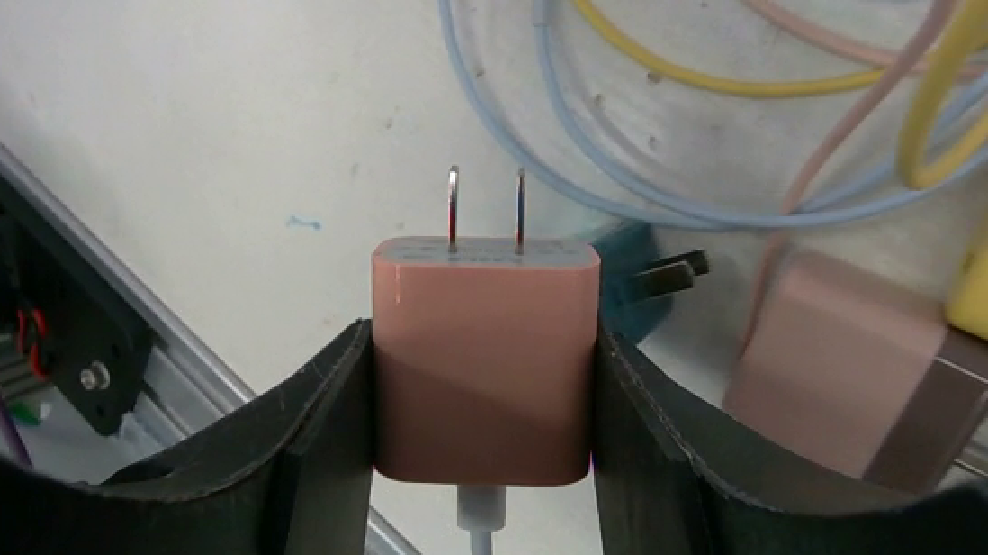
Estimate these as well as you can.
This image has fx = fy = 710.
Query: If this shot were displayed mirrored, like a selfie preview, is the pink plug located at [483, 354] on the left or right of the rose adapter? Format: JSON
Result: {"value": "right"}
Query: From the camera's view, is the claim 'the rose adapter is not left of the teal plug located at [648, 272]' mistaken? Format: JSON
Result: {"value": "no"}
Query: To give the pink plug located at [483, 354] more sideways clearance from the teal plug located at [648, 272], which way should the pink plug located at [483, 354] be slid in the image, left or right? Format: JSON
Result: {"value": "left"}
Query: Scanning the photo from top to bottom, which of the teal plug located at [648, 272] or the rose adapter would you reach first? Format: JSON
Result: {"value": "the teal plug"}
